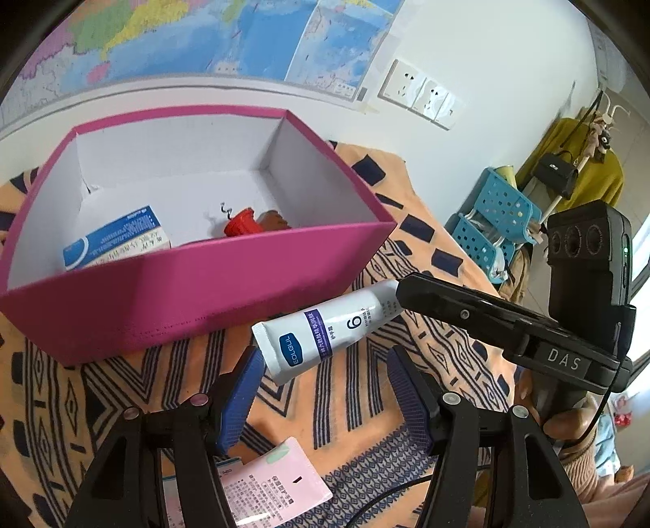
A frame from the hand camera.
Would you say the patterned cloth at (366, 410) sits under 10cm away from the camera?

No.

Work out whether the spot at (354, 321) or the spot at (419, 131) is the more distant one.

The spot at (419, 131).

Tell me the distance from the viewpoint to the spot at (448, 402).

7.2cm.

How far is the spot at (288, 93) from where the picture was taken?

29.3cm.

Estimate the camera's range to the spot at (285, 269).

16.7cm.

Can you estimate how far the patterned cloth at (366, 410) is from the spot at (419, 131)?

55.0cm.

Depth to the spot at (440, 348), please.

26.3cm.

